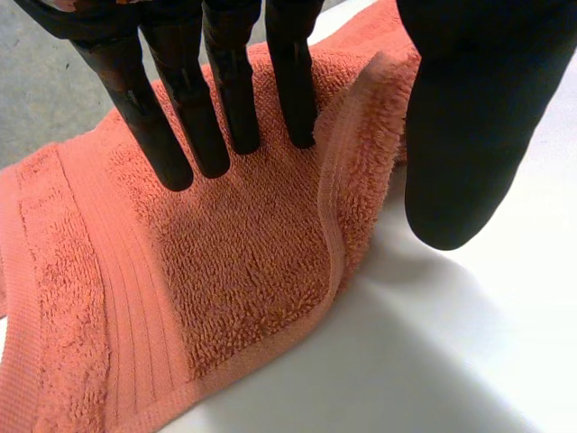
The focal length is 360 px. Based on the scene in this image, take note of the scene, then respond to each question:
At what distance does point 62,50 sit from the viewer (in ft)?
1.80

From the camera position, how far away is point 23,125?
0.56m

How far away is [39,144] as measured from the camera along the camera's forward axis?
1.902ft

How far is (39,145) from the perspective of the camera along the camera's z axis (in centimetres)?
58.0
